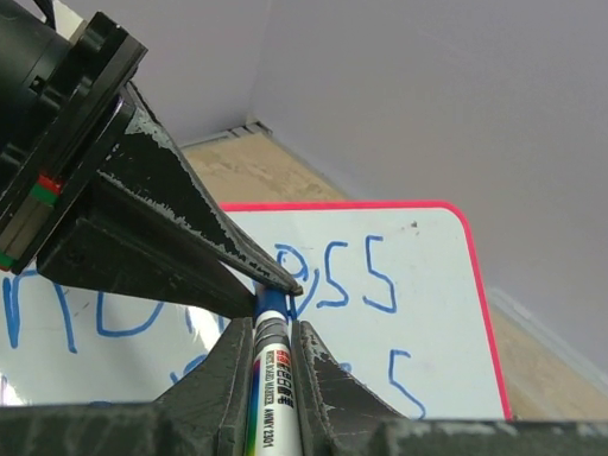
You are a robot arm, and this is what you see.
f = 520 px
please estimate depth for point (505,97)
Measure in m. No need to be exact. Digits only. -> 0.58
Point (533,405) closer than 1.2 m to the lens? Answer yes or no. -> Yes.
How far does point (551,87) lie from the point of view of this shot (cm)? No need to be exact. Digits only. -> 55
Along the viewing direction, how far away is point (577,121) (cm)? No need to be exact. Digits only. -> 54
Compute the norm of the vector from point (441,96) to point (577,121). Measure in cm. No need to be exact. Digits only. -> 16
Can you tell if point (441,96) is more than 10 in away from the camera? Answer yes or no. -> Yes.
